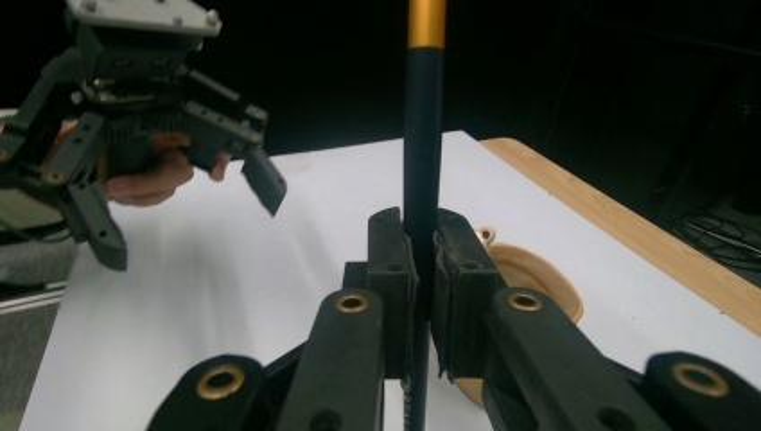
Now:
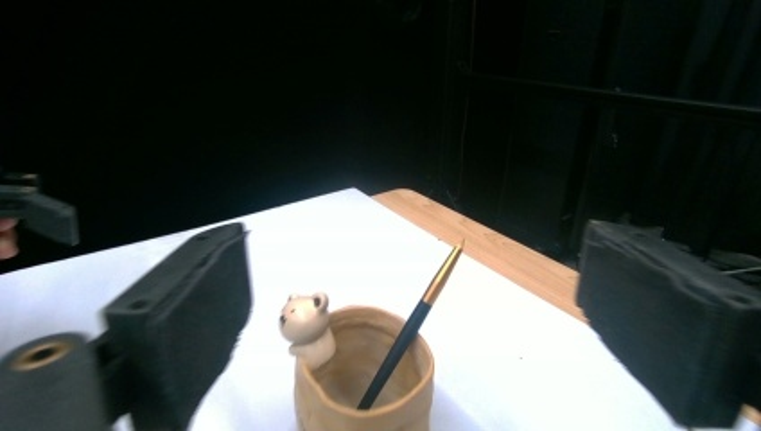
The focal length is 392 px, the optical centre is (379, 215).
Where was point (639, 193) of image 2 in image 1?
[755, 175]
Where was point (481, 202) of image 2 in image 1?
[568, 161]
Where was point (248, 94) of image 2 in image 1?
[358, 22]
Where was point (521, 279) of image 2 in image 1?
[631, 245]
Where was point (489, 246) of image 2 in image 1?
[598, 209]
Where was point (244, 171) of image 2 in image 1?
[344, 100]
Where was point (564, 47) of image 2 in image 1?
out of view
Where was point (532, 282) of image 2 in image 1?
[643, 251]
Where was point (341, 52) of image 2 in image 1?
out of view
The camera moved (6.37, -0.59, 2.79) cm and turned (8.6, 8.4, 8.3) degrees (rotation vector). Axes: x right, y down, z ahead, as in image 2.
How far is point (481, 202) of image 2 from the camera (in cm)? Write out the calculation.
Match in image 1: (568, 161)
Lens distortion: small
Without the rotation = (568, 161) rotated by (-8.6, -8.4, -8.3) degrees = (495, 201)
Parallax in x = 495 − 481 = 14 px
Pixels from centre = 495 − 379 = 116 px
Depth = (focal length × move right − pixels from centre × move ahead) / parallax = (392 × 6.37 − 116 × 2.79) / 14 = (2497.04 − 323.64) / 14 = 2173.4 / 14 = 155.2 cm
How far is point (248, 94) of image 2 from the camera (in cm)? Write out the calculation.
Match in image 1: (358, 22)
Lens distortion: small
Without the rotation = (358, 22) rotated by (-8.6, -8.4, -8.3) degrees = (280, 96)
Parallax in x = 280 − 248 = 32 px
Pixels from centre = 280 − 379 = -99 px
Depth = (focal length × move right − pixels from centre × move ahead) / parallax = (392 × 6.37 − (-99) × 2.79) / 32 = (2497.04 − (-276.21)) / 32 = 2773.25 / 32 = 86.7 cm
